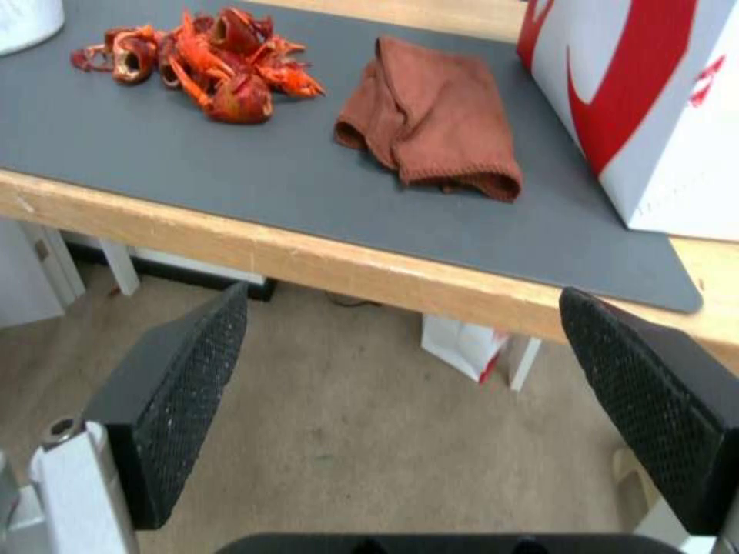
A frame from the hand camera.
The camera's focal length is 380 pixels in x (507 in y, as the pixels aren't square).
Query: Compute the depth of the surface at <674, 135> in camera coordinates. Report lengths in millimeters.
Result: 219
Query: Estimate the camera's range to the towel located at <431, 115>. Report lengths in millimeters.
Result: 306
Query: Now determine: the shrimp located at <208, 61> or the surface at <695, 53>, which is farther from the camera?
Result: shrimp located at <208, 61>
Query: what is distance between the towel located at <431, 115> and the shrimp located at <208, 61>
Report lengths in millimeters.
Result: 184
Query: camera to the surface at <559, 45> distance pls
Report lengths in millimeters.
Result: 342
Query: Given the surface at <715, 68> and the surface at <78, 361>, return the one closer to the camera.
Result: surface at <715, 68>
